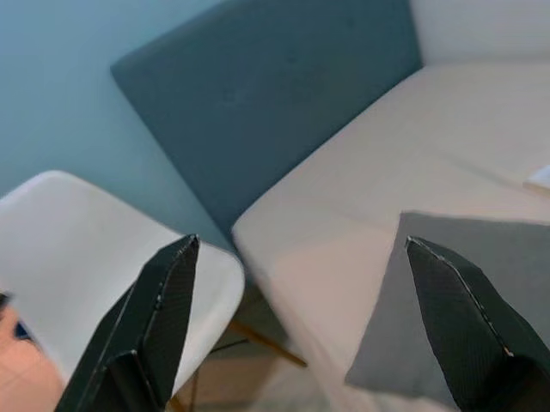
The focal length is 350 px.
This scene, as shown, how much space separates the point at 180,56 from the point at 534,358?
2.939 feet

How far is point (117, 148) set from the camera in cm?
88.5

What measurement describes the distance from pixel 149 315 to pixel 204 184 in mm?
875

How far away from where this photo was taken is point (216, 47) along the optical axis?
0.85 m

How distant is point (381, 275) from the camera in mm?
592

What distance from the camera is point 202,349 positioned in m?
0.67

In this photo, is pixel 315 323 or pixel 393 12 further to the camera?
pixel 393 12

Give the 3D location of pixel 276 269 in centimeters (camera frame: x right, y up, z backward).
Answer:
(0.1, -14.6, -74.8)

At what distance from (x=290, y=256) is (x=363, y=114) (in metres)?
0.53

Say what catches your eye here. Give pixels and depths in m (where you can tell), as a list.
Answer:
- chair [94, 275]
- pillow [387, 335]: 0.438 m

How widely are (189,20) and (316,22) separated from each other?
320mm

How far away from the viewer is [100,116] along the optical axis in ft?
2.80

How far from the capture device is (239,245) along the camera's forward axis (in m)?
0.90

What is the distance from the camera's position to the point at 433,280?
0.10 m

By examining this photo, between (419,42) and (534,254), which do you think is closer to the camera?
(534,254)

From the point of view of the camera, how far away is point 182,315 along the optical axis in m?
0.09

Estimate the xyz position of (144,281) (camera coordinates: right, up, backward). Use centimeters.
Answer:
(-3.1, -1.9, -8.1)

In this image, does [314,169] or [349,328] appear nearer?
[349,328]
